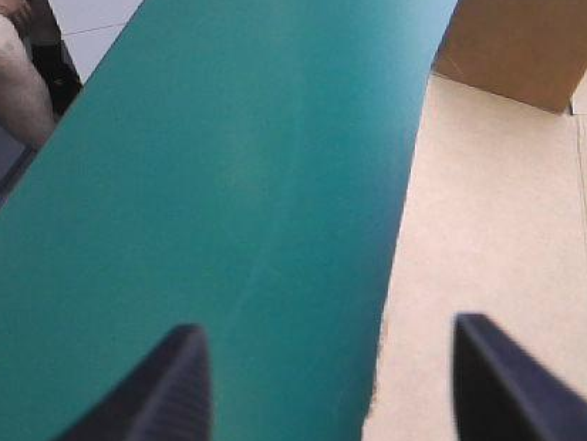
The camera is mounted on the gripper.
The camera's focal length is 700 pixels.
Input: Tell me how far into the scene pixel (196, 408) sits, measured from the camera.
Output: 11.1 centimeters.
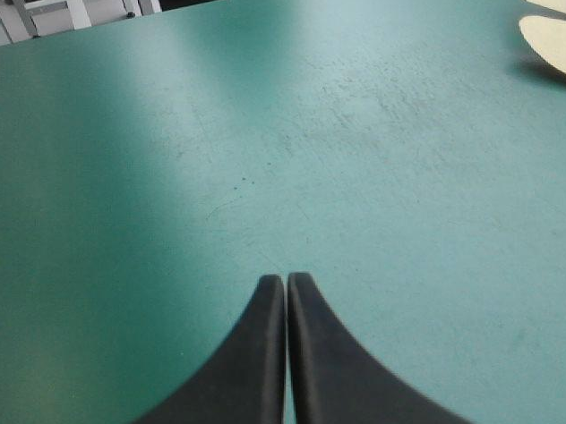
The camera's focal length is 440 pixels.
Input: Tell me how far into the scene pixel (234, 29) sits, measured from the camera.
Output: 60.5 centimeters.
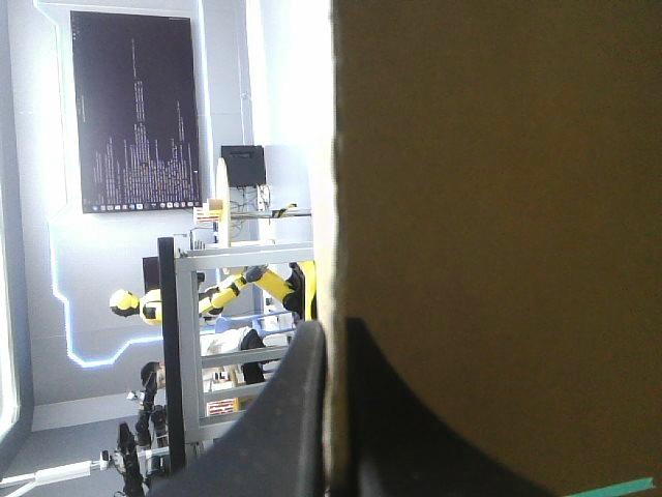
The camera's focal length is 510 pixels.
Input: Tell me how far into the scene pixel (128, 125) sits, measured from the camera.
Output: 480.0 centimeters.
